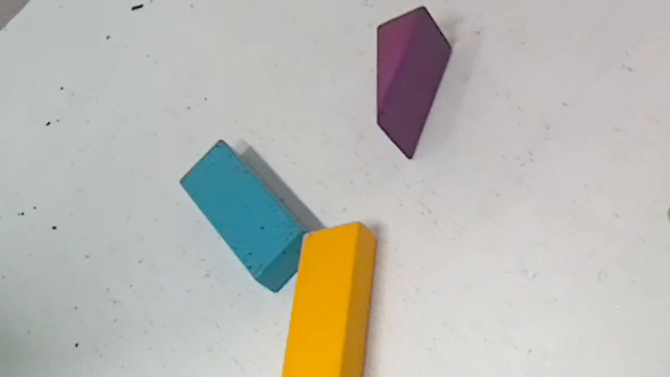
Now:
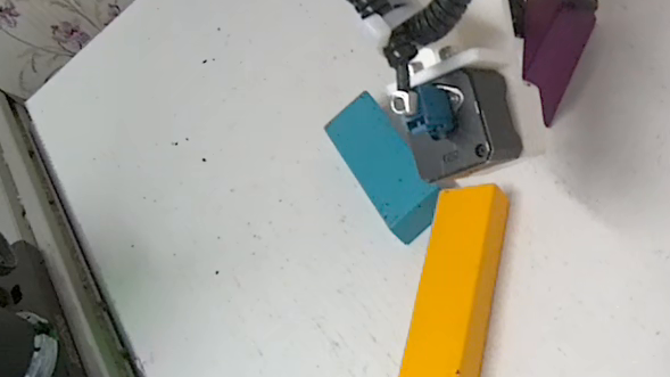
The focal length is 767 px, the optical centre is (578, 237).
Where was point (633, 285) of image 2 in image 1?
[502, 306]
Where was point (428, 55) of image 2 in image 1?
moved
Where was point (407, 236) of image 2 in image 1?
[274, 284]
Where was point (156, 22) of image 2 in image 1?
out of view
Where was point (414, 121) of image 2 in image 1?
moved
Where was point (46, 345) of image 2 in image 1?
out of view
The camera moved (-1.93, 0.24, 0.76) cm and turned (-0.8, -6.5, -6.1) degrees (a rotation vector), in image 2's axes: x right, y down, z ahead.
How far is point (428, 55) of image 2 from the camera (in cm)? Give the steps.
Same point in image 1: it moved, so can't triangulate
Depth by eye ≈ 26.1 cm
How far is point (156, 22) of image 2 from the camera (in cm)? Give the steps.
Same point in image 1: out of view, so can't triangulate
Depth by eye ≈ 55.5 cm
